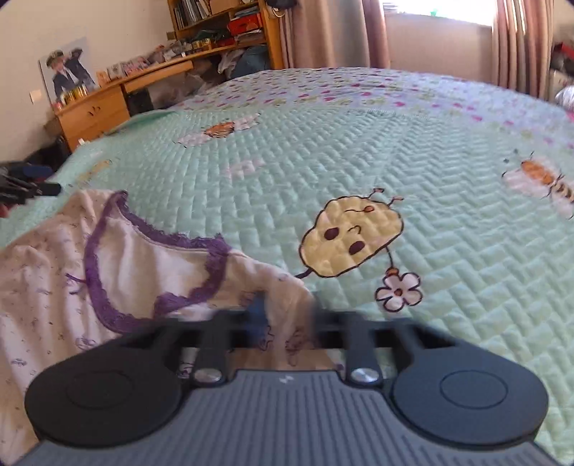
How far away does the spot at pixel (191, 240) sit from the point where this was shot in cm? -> 23 cm
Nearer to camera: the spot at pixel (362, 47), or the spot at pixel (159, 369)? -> The spot at pixel (159, 369)
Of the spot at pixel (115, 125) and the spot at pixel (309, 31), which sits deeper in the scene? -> The spot at pixel (309, 31)
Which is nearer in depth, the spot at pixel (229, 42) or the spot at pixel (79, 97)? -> The spot at pixel (79, 97)
